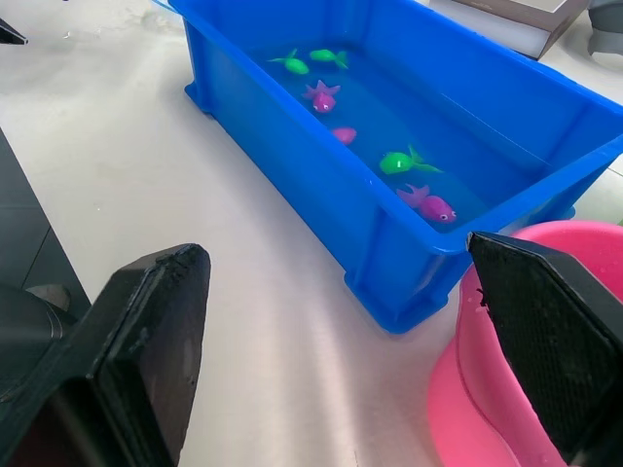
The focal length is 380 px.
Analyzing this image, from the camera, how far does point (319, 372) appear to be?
20.7 centimetres

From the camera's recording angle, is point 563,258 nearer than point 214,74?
Yes

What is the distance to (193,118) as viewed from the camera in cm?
33.2

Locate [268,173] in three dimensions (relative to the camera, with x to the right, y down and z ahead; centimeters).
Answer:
(-3.2, -4.2, 28.1)

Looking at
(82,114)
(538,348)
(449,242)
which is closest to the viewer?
(538,348)

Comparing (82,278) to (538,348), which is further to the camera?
(82,278)

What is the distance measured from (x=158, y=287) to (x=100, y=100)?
1.128 feet

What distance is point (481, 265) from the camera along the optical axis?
0.305 ft

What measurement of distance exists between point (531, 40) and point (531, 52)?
0.55 inches

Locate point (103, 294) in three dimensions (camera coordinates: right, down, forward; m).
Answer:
(-0.035, 0.011, 0.065)

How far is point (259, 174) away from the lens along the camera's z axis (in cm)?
29.3

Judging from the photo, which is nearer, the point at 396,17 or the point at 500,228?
the point at 500,228

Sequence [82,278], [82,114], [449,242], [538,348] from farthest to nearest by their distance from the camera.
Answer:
[82,114]
[82,278]
[449,242]
[538,348]

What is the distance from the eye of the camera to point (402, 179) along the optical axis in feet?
0.930

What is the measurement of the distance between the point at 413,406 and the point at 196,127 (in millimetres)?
266

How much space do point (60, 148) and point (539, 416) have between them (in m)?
0.348

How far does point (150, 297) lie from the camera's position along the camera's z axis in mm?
63

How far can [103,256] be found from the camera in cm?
24.0

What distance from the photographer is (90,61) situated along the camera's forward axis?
0.380 meters

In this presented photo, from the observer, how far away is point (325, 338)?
219 mm

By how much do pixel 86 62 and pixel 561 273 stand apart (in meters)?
0.450

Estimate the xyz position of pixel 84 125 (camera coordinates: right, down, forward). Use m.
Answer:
(-0.192, -0.089, 0.320)

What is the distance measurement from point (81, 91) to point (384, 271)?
32.5 centimetres
